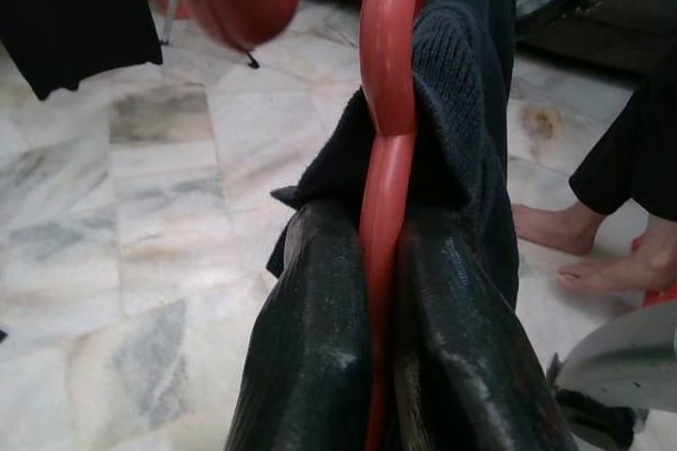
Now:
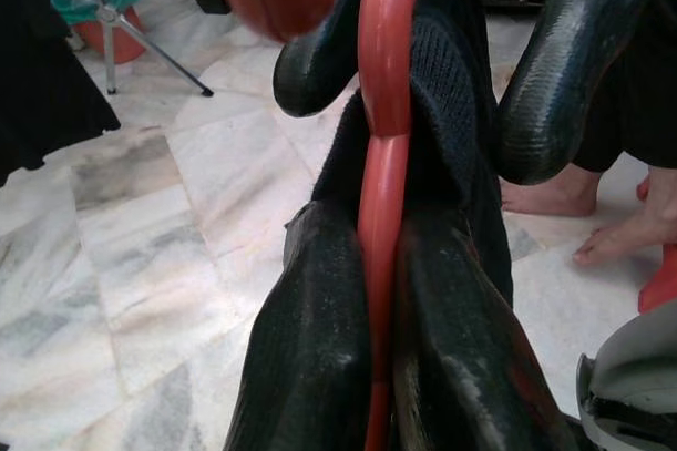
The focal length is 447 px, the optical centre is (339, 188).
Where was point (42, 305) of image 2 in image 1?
[61, 219]
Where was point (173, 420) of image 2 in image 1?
[163, 347]
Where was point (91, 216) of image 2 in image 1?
[122, 150]
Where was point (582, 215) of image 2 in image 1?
[577, 253]
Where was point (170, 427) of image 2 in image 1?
[158, 352]
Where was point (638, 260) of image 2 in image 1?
[620, 305]
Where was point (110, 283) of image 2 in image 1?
[128, 213]
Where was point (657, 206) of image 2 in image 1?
[649, 252]
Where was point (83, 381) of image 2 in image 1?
[86, 294]
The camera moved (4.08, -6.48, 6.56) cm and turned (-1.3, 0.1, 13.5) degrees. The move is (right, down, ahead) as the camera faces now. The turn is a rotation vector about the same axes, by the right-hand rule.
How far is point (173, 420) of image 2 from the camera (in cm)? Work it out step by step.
Same point in image 1: (163, 347)
Lens distortion: small
Corrected for the turn = (163, 347) rotated by (1.3, -0.1, -13.5) degrees = (204, 372)
Disparity in y = 372 - 420 = -48 px
Pixels from centre = 372 - 188 = 184 px
Depth = (focal length * move down - pixels from centre * move ahead) / disparity = (447 * (-6.48) - 184 * 6.56) / (-48) = (-2896.56 - 1207.04) / (-48) = -4103.6 / (-48) = 85.5 cm
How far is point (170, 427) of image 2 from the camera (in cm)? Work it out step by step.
Same point in image 1: (158, 352)
Lens distortion: small
Corrected for the turn = (158, 352) rotated by (1.3, -0.1, -13.5) degrees = (200, 378)
Disparity in y = 378 - 427 = -49 px
Pixels from centre = 378 - 188 = 190 px
Depth = (focal length * move down - pixels from centre * move ahead) / disparity = (447 * (-6.48) - 190 * 6.56) / (-49) = (-2896.56 - 1246.4) / (-49) = -4142.96 / (-49) = 84.6 cm
